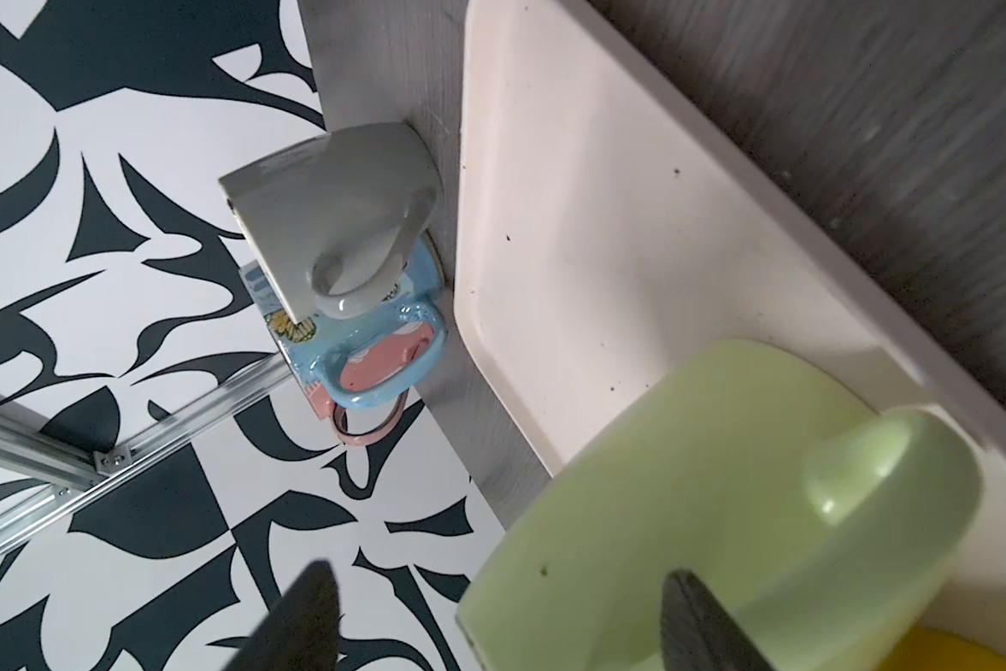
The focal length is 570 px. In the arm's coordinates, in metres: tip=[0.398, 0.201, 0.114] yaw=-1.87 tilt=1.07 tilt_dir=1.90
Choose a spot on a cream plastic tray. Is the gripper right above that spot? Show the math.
Cream plastic tray: pixel (639, 249)
Spot straight below the gripper: (882, 296)
Gap right in the image ≈ -0.058 m
Gap up in the image ≈ -0.047 m, after correcting for the viewing angle (in raw pixels, the point is above the landing spot)
Image right, in the arm's axes = (cos(yaw), sin(yaw)) = (cos(-1.87), sin(-1.87)) = (-0.295, -0.956)
Image up, in the arm's axes = (-sin(yaw), cos(yaw)) = (0.956, -0.295)
Move = gap right * image right + gap up * image up = -0.058 * (-0.295, -0.956) + (-0.047) * (0.956, -0.295) = (-0.028, 0.069) m
New position = tip + move = (0.398, 0.201) + (-0.028, 0.069) = (0.370, 0.270) m
Length of the move = sqrt((-0.028)^2 + 0.069^2) = 0.074 m
Lined up (within 0.02 m)? 0.074 >= 0.02, so no
